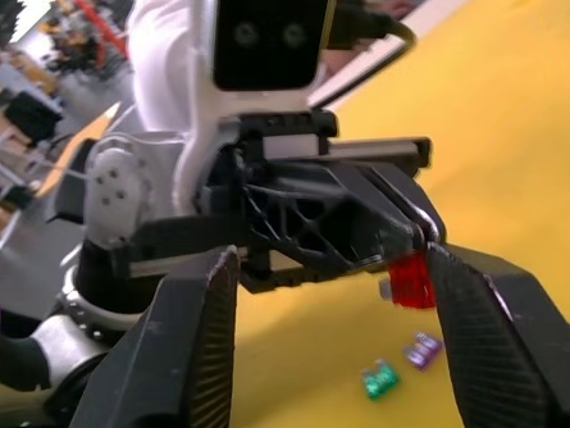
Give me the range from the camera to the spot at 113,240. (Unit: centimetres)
Its depth is about 29.3 cm.
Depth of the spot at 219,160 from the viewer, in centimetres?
That's 18.8 cm.
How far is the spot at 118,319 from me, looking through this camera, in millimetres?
Estimated at 326 mm.
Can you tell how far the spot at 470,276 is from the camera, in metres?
Depth: 0.077 m.
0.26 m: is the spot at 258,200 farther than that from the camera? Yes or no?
no
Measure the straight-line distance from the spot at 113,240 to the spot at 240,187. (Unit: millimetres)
I get 152 mm.
